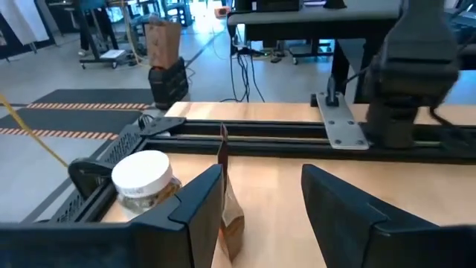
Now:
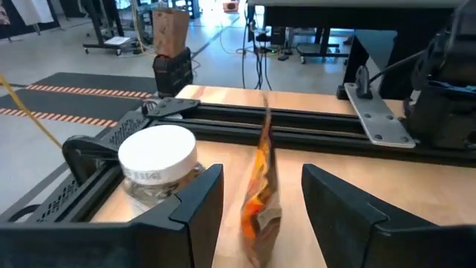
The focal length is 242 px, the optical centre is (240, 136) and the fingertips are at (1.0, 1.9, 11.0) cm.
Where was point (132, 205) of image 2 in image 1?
[126, 214]
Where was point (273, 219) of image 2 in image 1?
[236, 217]
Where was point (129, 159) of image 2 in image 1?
[119, 180]
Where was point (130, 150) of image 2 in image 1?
[121, 172]
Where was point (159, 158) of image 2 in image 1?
[142, 177]
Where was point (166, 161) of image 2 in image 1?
[148, 178]
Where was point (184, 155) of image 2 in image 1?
[162, 173]
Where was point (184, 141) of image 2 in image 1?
[161, 162]
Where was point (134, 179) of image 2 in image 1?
[124, 194]
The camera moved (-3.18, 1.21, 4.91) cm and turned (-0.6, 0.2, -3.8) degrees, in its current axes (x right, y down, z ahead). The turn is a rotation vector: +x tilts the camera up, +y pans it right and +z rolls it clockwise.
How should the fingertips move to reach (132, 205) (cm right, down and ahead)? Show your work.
Same point in image 1: (126, 214)
Lens distortion: small, but the point shifts too little to triangulate reliably
Estimated depth ≈ 15.4 cm
Right of the camera = (x - centre x) × depth / focal length = (132 - 240) × 15.4 / 242 = -6.9 cm
Down from the camera = (y - centre y) × depth / focal length = (205 - 136) × 15.4 / 242 = 4.4 cm
From the fingertips = (right, down, depth) - fingertips = (-6.9, 4.4, 15.4) - (1.0, 1.9, 11.0) = (-7.9, 2.5, 4.4) cm
Between the fingers? no
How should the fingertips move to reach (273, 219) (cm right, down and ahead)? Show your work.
Same point in image 1: (236, 217)
Lens distortion: small
Corrected for the turn = (236, 217) rotated by (0.6, -0.2, 3.8) degrees = (230, 214)
Disparity in x = 230 - 273 = -43 px
Pixels from centre = 230 - 240 = -10 px
Depth = (focal length × move right - pixels from centre × move ahead) / disparity = (242 × (-3.18) - (-10) × 4.91) / (-43) = (-769.56 - (-49.1)) / (-43) = -720.46 / (-43) = 16.8 cm
Right of the camera = (x - centre x) × depth / focal length = (273 - 240) × 16.8 / 242 = 2.3 cm
Down from the camera = (y - centre y) × depth / focal length = (219 - 136) × 16.8 / 242 = 5.8 cm
From the fingertips = (right, down, depth) - fingertips = (2.3, 5.8, 16.8) - (1.0, 1.9, 11.0) = (1.3, 3.9, 5.8) cm
Between the fingers? no
